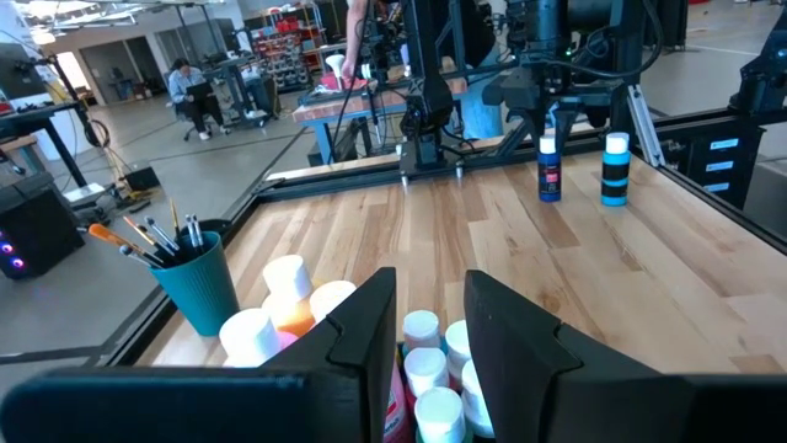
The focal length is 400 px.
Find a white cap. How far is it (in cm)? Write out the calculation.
Location: (438, 405)
Edge pixels: (416, 415), (462, 415)
Size in the image = 462 - 416 = 46 px
Real size ≈ 2.5 cm
Distance = focal length × real size / size in the image = 400 × 2.5 / 46 = 21.7 cm
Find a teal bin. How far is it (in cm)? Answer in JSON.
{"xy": [194, 282], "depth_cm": 43.2}
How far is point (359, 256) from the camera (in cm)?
57.5
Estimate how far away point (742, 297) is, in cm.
37.3
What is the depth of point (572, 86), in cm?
51.4
